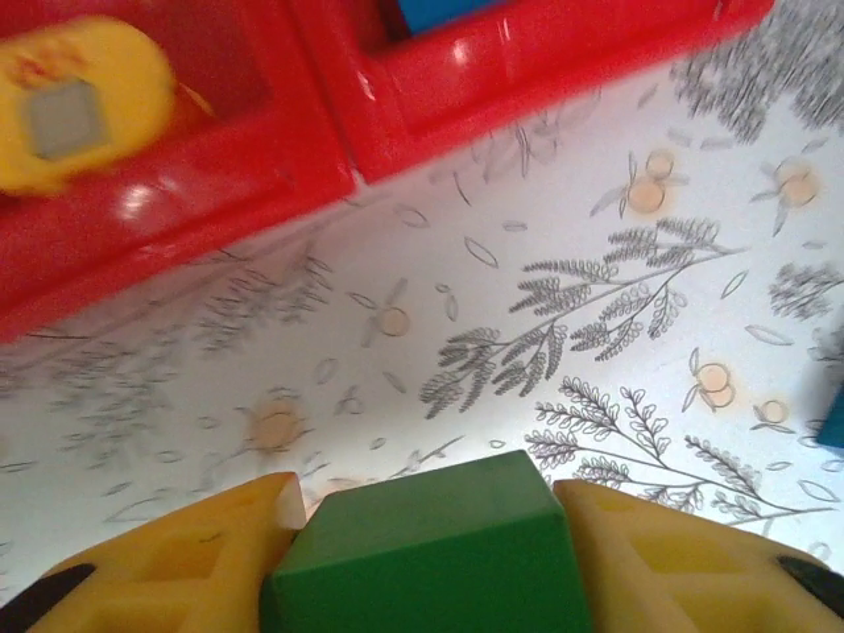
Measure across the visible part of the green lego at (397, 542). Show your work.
Real size ≈ 3.7 cm
Edges: (294, 542), (571, 542)
Apparent size = 571 − 294 = 277 px
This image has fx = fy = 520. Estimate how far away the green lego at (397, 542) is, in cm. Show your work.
Distance = focal length × real size ÷ apparent size = 520 × 3.7 ÷ 277 = 6.9 cm
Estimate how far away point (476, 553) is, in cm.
6.9
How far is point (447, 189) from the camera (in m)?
0.165
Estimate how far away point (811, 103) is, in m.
0.165
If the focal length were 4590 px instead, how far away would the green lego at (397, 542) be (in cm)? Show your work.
Distance = focal length × real size ÷ apparent size = 4590 × 3.7 ÷ 277 = 61.3 cm
